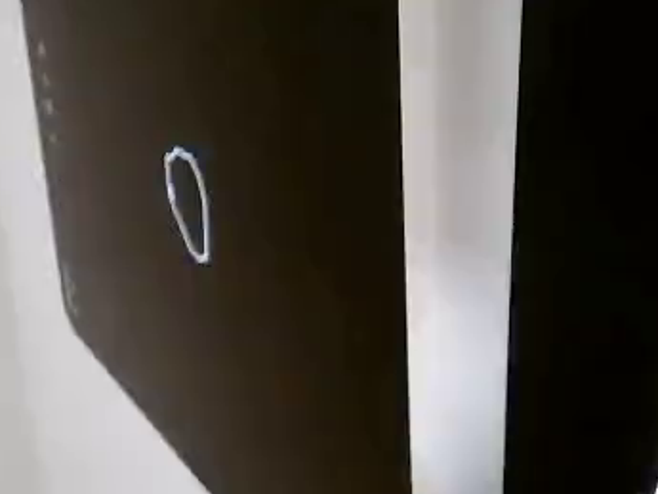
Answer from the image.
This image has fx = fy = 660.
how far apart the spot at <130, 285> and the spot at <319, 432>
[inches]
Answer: Roughly 4.7 inches in a straight line.
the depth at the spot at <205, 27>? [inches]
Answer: Looks like 6.6 inches.
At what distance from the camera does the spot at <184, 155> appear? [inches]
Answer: 7.6 inches, roughly.
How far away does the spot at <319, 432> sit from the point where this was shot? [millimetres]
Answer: Estimated at 171 millimetres.
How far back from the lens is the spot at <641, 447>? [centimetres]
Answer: Maybe 10.0 centimetres.
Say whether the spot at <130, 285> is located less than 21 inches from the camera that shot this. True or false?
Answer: true
